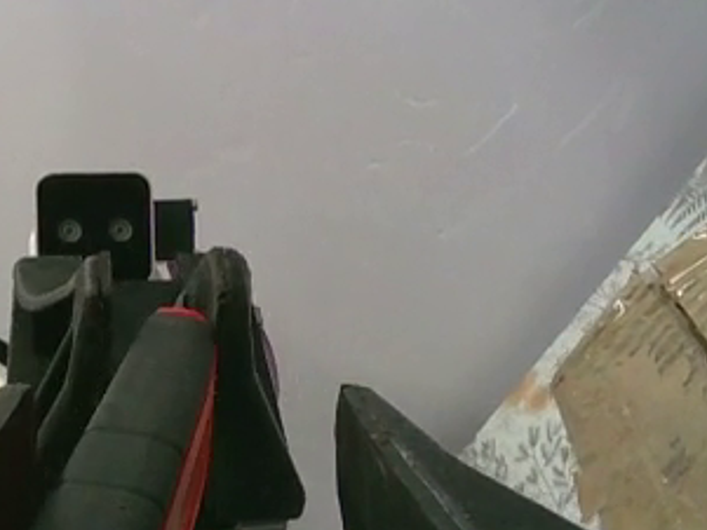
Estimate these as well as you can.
The depth at the spot at (151,505) is 125mm.
In this image, the depth of the spot at (508,399) is roughly 819mm.
Between the spot at (475,238) and the spot at (543,45), the distance is 167mm.
Along the camera's viewing axis, the spot at (475,238) is 823mm out.
The depth of the spot at (677,3) is 805mm.
The estimated depth of the spot at (431,240) from the camera is 817mm.
